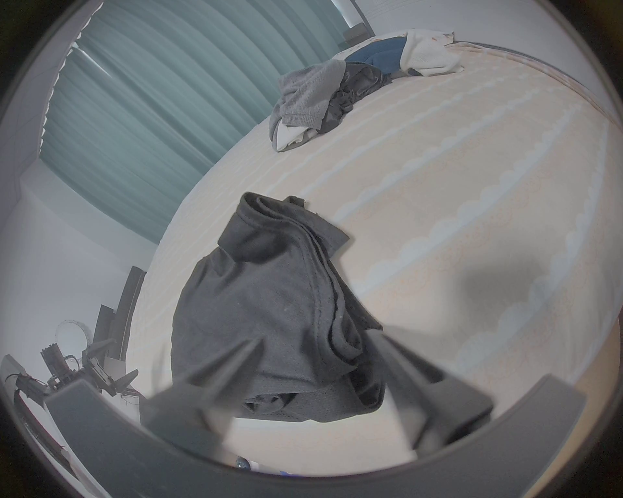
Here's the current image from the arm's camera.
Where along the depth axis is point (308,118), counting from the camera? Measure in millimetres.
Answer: Around 255 mm
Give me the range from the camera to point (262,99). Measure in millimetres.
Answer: Around 1063 mm
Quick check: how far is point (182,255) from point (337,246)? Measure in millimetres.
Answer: Around 486 mm
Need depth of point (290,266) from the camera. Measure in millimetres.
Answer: Around 164 mm
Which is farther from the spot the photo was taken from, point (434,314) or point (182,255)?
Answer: Point (182,255)
